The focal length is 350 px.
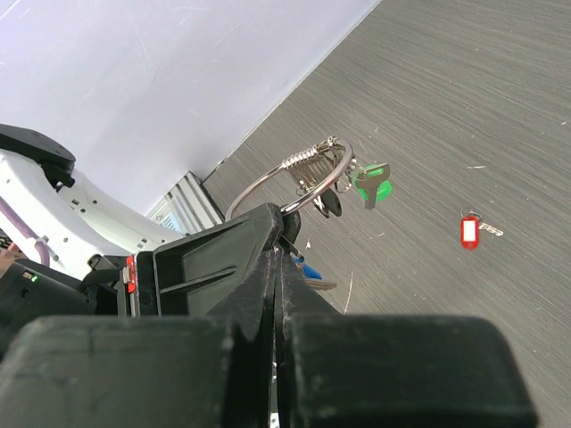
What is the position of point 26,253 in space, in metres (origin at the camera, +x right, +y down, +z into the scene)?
(-0.234, 0.033, 0.318)

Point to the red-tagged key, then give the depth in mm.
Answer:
(470,230), 493 mm

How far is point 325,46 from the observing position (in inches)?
31.68

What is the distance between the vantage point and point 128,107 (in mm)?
701

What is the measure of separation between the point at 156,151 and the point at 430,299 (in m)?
0.635

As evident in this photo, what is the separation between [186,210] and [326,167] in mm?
639

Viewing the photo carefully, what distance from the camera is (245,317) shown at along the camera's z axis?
80 mm

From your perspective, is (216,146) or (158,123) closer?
(158,123)

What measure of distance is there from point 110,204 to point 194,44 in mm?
392

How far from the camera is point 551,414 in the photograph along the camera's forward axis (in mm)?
385

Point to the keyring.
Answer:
[302, 160]

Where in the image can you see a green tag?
(384, 190)

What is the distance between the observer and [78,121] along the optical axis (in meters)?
0.673

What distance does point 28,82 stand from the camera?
59.3 cm

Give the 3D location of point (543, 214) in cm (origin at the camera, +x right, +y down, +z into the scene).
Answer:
(34.9, -0.5, 45.9)

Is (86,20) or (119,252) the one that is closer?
(119,252)

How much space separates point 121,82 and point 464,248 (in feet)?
2.177

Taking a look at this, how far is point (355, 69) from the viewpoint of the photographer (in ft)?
2.385

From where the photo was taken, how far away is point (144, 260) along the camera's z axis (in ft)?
0.631

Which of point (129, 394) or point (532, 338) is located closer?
point (129, 394)
